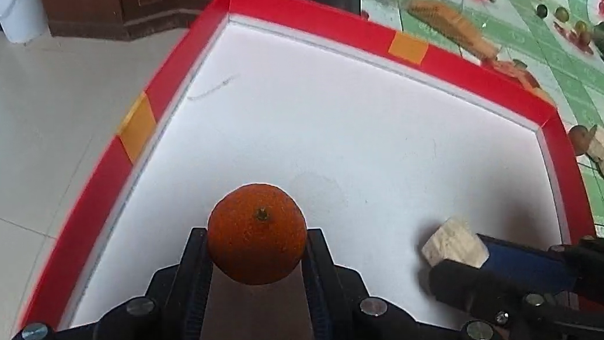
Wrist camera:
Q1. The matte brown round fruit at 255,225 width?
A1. About 3.0 cm.

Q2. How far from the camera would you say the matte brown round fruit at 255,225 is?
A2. Looks like 10.3 cm.

